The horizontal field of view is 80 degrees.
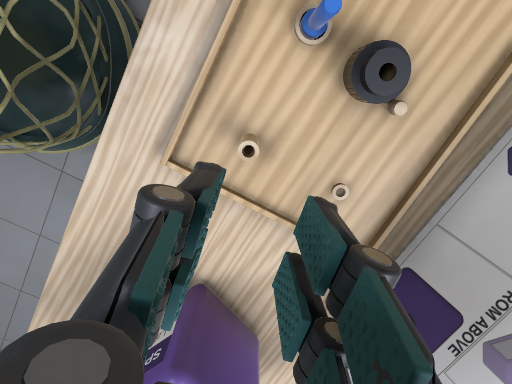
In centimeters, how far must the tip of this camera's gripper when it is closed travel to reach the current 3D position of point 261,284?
23.2

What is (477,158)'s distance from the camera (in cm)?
29.6

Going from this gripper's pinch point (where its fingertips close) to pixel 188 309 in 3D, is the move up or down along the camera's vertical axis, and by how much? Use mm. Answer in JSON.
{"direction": "down", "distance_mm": 90}

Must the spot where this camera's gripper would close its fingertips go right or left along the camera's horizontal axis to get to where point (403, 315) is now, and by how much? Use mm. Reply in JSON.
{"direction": "right", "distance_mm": 35}

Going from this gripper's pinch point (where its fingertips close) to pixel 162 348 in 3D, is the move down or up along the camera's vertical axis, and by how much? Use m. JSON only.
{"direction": "down", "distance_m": 0.112}

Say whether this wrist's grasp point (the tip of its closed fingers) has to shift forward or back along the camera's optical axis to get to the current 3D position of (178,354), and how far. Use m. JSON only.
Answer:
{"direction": "forward", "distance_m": 0.119}

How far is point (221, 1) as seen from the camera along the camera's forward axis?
25.4 cm

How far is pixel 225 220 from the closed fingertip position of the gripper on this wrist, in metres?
0.19

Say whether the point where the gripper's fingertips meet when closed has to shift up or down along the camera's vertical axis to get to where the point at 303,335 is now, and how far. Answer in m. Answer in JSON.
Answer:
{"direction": "down", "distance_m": 0.026}

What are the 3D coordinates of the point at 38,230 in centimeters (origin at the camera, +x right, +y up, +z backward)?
(-86.0, -15.2, -121.1)

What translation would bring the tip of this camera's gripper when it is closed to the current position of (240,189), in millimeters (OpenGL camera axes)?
(-13, 26, -174)

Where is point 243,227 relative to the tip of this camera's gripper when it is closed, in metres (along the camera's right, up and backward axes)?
(-0.011, -0.014, -0.195)

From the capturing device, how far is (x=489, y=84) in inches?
10.45

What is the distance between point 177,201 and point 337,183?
9.38 inches

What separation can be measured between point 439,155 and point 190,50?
243mm

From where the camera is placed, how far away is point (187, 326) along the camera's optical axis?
27.5cm

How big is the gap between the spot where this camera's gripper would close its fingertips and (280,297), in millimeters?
27

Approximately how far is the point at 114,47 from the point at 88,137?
273mm

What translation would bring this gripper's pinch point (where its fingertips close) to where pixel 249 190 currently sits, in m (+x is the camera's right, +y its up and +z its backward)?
(-0.004, 0.025, -0.175)

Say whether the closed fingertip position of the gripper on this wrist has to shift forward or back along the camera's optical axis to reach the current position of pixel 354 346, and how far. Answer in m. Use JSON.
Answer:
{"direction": "back", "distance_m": 0.051}
